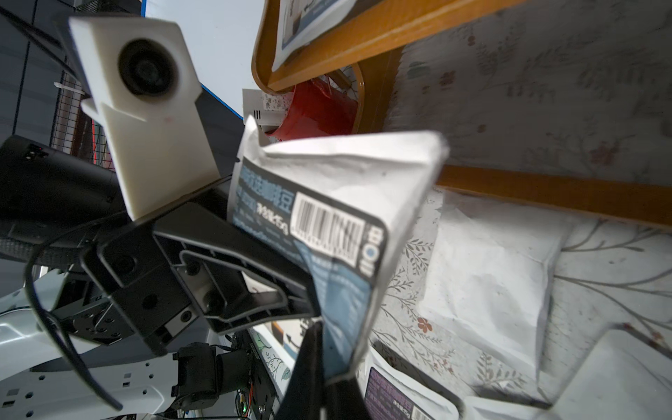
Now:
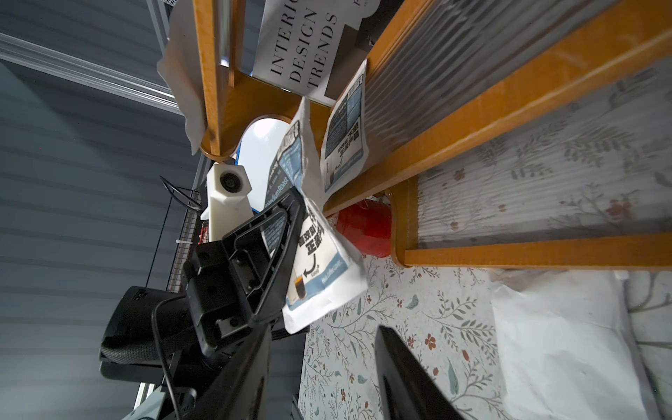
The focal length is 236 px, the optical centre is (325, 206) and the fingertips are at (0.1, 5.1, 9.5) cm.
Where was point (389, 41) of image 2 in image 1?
out of view
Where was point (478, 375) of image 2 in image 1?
[400, 280]
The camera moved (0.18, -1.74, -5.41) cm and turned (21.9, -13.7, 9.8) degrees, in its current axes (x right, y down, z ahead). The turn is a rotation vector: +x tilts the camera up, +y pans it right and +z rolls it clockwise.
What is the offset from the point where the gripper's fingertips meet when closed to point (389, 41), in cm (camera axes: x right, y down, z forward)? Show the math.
In image 1: out of view, so can't triangulate
Depth by eye ≈ 21.6 cm
Right of the camera ≈ 5.8 cm
Down from the camera ≈ -14.1 cm
From the fingertips = (right, down, depth) − fingertips = (5.8, -14.1, 21.6) − (0.1, 5.1, 9.5) = (5.7, -19.2, 12.1) cm
If I closed now, would that point be between the fingertips? no
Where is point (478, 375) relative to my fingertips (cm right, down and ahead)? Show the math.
In image 1: (400, 280)
Lens distortion: small
With the camera's turn undone = (400, 280) rotated by (-21.9, 13.7, -9.8) degrees = (524, 393)
Shift in x = 524 − 478 = 46 px
Pixels from centre = 524 − 325 = 199 px
Depth = (focal length × move right − pixels from centre × move ahead) ÷ shift = (236 × 0.18 − 199 × (-5.41)) ÷ 46 = (42.48 − (-1076.59)) ÷ 46 = 1119.07 ÷ 46 = 24.3 cm
Right of the camera ≈ 15.8 cm
Down from the camera ≈ 16.3 cm
From the fingertips = (right, down, depth) − fingertips = (15.8, 16.3, 24.3) − (0.1, 5.1, 9.5) = (15.7, 11.2, 14.8) cm
If I closed now, would that point be between the fingertips? no
